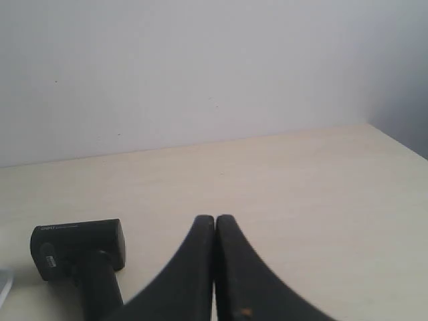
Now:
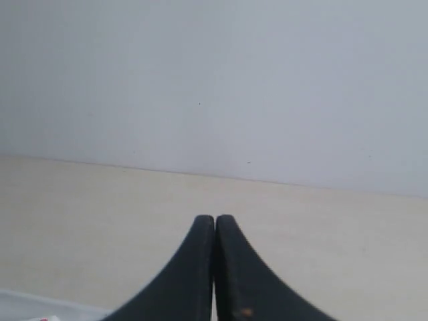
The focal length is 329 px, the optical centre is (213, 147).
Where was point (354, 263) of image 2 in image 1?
[210, 182]
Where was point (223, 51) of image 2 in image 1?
[63, 22]
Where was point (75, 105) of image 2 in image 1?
out of view
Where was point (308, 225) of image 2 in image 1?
[172, 168]
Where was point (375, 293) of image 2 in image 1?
[226, 195]
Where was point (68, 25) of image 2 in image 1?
out of view
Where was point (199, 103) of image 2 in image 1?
[51, 79]
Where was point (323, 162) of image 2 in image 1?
[178, 118]
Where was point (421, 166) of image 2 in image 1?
[252, 106]
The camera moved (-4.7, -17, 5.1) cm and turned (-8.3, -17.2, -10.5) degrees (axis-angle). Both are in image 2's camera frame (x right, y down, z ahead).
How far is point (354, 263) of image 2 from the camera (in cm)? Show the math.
Same point in image 1: (210, 182)
Lens distortion: small
Corrected for the turn = (210, 182) rotated by (8.3, 17.2, 10.5) degrees = (309, 143)
Parallax in y = 143 - 263 = -120 px
Pixels from centre = 143 - 147 = -4 px
Depth = (focal length * move down - pixels from centre * move ahead) / parallax = (329 * (-17) - (-4) * 5.1) / (-120) = (-5593 - (-20.4)) / (-120) = -5572.6 / (-120) = 46.4 cm
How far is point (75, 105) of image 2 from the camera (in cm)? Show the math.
Same point in image 1: out of view, so can't triangulate
Depth ≈ 65.8 cm
